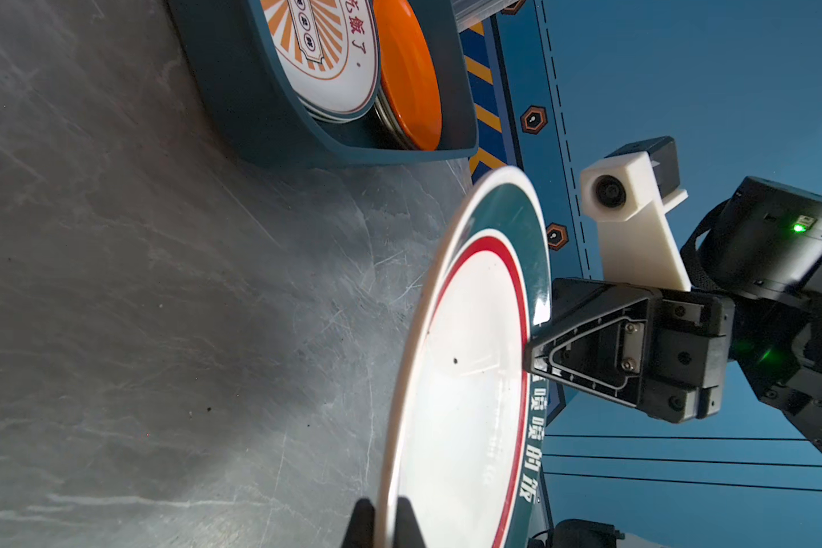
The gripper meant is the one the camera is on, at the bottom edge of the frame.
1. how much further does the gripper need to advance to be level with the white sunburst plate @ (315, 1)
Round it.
29 centimetres forward.
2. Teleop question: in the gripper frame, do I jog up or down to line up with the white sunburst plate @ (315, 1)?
Move the gripper up.
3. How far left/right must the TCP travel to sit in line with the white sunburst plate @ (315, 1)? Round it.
Probably 5 centimetres to the left.
